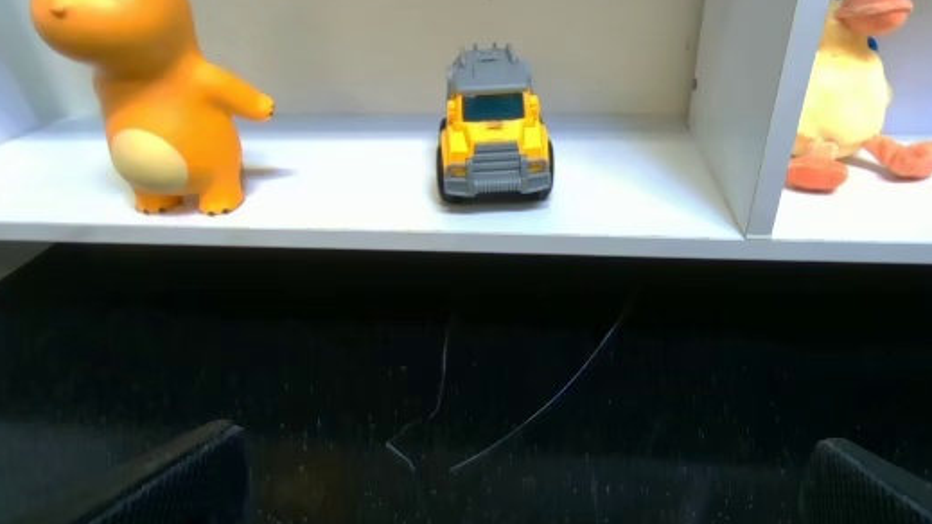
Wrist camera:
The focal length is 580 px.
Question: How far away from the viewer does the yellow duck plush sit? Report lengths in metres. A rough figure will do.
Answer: ~0.32 meters

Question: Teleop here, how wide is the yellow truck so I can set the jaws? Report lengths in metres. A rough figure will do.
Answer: ~0.05 meters

